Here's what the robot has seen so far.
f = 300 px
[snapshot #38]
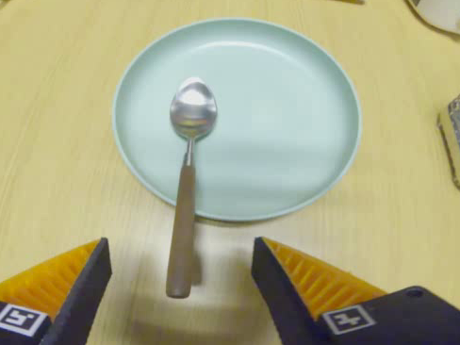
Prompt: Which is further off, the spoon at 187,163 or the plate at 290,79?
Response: Comparing how far the spoon at 187,163 and the plate at 290,79 are from the camera, the farther is the plate.

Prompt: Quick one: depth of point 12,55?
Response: Seen from the camera, point 12,55 lies at a depth of 27.6 cm.

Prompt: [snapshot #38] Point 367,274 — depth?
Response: The camera depth at point 367,274 is 21.1 cm.

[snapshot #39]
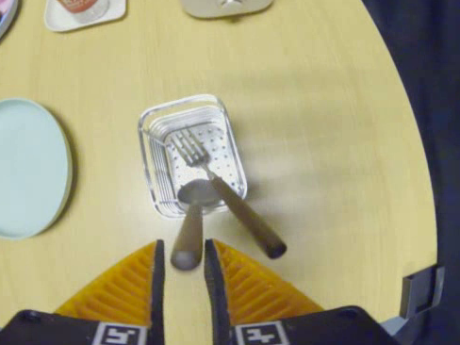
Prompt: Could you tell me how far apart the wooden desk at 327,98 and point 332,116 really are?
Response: A straight line from the wooden desk at 327,98 to point 332,116 would be 2.5 cm long.

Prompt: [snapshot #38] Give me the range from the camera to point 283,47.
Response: Point 283,47 sits 27.1 cm from the camera.

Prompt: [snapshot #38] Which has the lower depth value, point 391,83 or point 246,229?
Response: Weighing point 391,83 against point 246,229 for camera distance, the nearer is point 246,229.

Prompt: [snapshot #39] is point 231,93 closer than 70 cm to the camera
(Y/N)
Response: Y

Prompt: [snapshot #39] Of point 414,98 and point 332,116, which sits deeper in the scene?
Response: Seen from the camera, of point 414,98 and point 332,116 the further one is point 414,98.

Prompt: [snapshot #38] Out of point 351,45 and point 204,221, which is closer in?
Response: Of point 351,45 and point 204,221, the camera is closer to point 204,221.

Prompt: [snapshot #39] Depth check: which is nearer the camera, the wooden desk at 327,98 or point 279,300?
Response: Of the wooden desk at 327,98 and point 279,300, the lower depth value goes to point 279,300.

